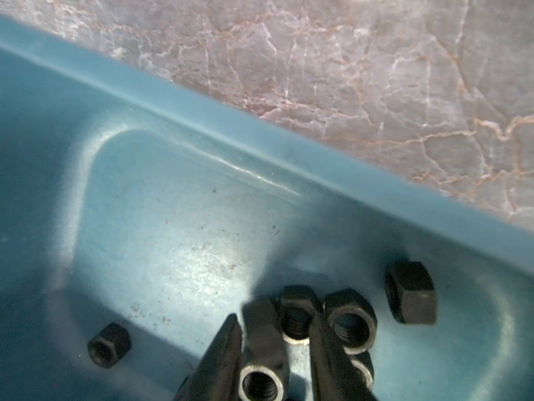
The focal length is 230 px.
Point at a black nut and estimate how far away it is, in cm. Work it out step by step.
Pixel: (109, 345)
Edge pixels: (98, 333), (120, 358)
Apparent size = √((120 − 98)² + (358 − 333)²) = 33 px
Physical size ≈ 1.7 cm
Depth = focal length × physical size / apparent size = 230 × 1.7 / 33 = 11.8 cm
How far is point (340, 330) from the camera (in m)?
0.100
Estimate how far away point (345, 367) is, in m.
0.069
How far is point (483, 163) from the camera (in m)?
0.089
